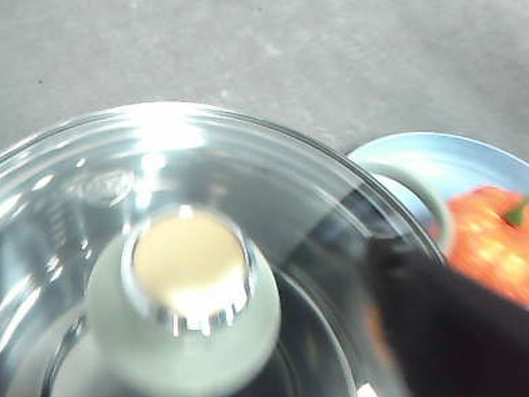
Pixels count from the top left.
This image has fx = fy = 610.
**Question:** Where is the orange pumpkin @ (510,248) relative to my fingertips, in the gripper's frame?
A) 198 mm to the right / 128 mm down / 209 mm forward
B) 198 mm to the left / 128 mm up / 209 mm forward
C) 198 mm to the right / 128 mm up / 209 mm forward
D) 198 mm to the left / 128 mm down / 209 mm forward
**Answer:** A)

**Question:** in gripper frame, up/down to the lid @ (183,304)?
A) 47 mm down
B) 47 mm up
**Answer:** A)

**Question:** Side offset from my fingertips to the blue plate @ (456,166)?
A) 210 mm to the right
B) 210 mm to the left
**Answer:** A)

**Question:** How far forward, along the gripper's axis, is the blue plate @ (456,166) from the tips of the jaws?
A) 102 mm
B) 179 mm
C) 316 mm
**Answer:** C)

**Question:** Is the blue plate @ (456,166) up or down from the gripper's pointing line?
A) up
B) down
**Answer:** B)

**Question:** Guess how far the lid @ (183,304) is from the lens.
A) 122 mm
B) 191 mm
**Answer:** B)

